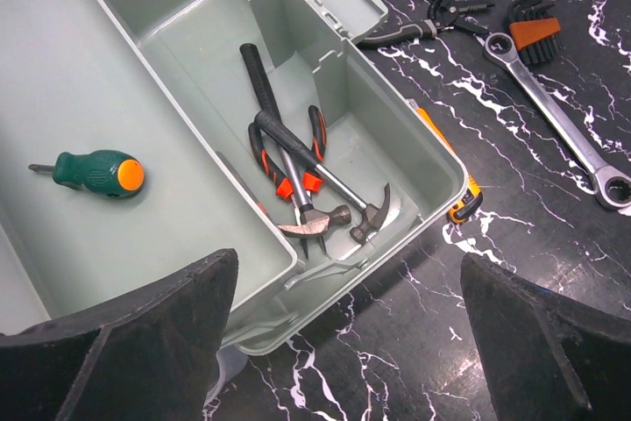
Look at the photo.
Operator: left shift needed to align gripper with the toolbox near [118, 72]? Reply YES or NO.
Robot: YES.
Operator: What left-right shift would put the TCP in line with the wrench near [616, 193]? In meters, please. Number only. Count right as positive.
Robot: 0.270
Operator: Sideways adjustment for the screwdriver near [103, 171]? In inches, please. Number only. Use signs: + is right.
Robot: -6.7
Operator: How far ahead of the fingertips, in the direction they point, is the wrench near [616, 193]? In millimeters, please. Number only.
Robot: 179
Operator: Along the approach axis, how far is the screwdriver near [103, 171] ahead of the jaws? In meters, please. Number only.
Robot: 0.106
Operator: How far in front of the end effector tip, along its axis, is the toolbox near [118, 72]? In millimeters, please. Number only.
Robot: 202
